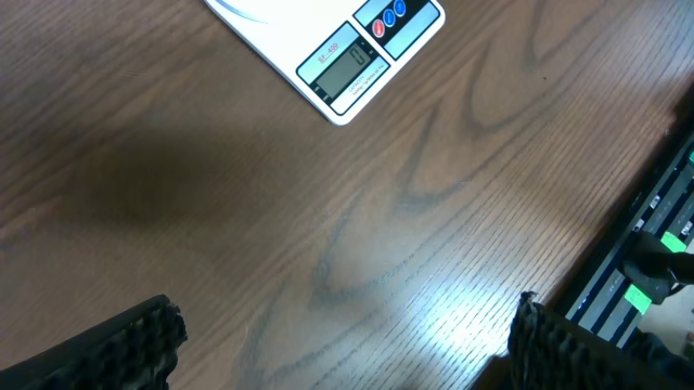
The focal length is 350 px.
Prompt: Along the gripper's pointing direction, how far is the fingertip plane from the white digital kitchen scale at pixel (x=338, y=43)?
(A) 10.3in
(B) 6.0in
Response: A

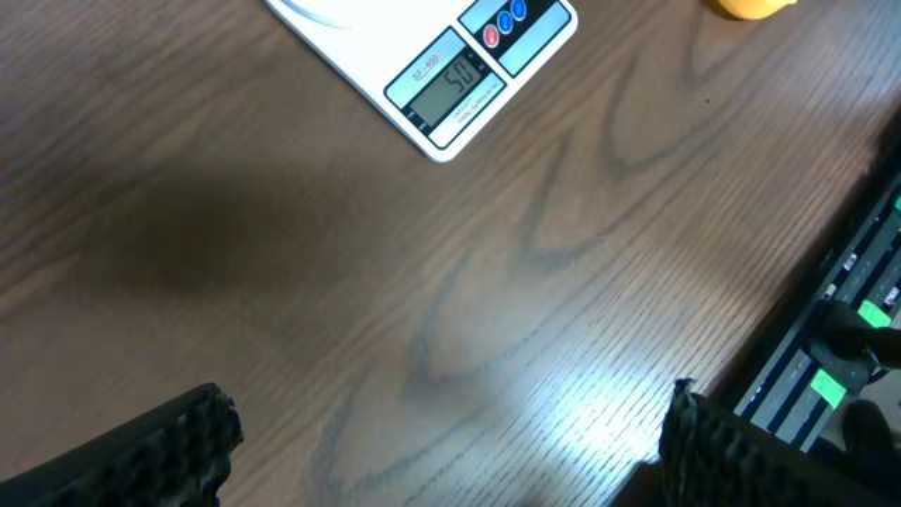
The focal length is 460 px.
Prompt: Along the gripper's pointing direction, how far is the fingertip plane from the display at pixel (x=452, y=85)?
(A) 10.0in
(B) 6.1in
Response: A

